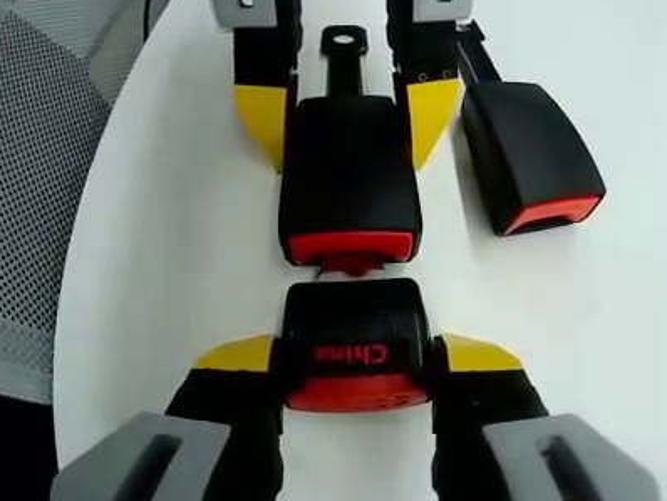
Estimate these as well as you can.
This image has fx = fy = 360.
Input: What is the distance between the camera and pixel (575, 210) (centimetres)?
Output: Pixel (575, 210) sits about 12.8 cm away.
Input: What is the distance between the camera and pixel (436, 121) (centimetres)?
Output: Pixel (436, 121) sits about 13.3 cm away.
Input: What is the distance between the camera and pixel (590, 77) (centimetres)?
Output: Pixel (590, 77) sits about 17.4 cm away.
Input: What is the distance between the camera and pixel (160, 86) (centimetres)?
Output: Pixel (160, 86) sits about 19.5 cm away.
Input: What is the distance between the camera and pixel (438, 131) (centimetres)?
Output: Pixel (438, 131) sits about 13.7 cm away.
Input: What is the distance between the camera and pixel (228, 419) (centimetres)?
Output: Pixel (228, 419) sits about 7.2 cm away.
